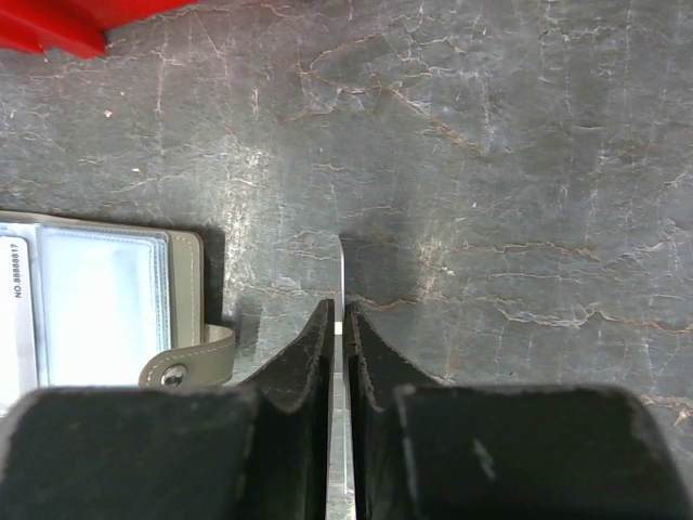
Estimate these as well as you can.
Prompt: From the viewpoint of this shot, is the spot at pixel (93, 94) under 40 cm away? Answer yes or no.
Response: Yes.

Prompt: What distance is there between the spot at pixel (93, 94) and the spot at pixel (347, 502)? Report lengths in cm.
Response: About 22.1 cm.

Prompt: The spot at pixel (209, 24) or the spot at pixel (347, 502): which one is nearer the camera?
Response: The spot at pixel (209, 24).

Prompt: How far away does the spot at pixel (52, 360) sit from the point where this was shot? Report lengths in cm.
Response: About 20.2 cm.

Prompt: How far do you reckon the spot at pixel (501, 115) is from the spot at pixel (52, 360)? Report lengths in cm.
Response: About 23.2 cm.

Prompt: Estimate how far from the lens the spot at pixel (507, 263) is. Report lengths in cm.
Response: About 18.0 cm.

